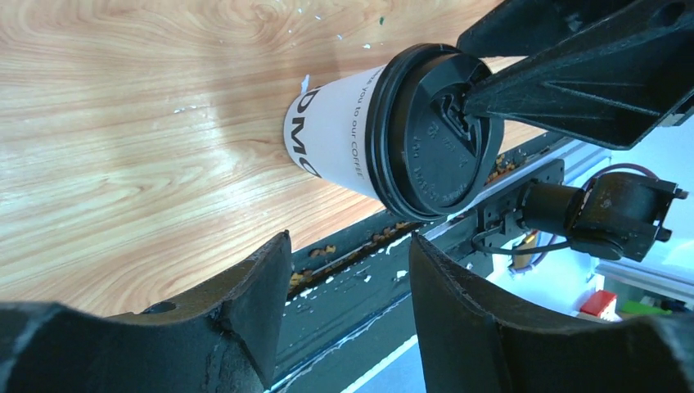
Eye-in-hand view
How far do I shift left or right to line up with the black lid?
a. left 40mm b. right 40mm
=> b.
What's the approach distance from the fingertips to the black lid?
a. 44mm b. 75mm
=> a.
